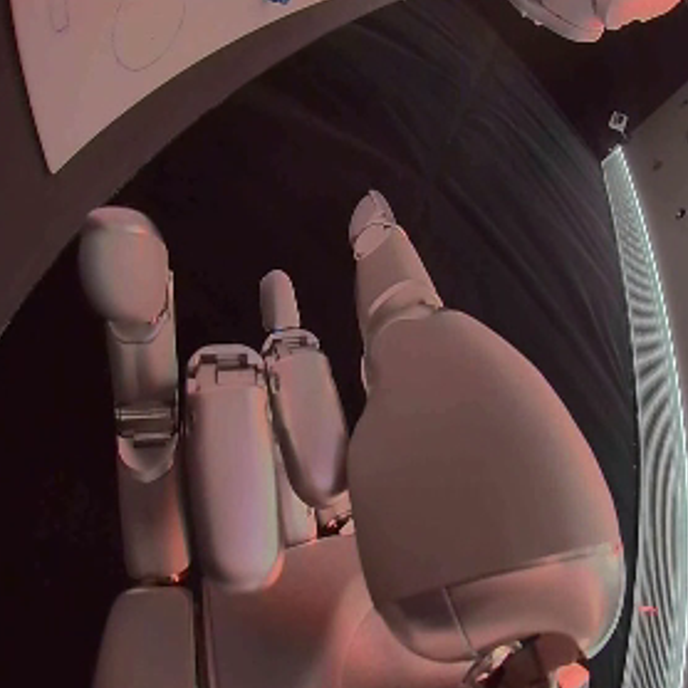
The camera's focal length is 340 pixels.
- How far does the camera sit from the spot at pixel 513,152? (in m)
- 1.42 metres
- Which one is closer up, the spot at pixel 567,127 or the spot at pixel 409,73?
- the spot at pixel 409,73
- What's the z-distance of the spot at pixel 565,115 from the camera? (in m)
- 2.35 metres
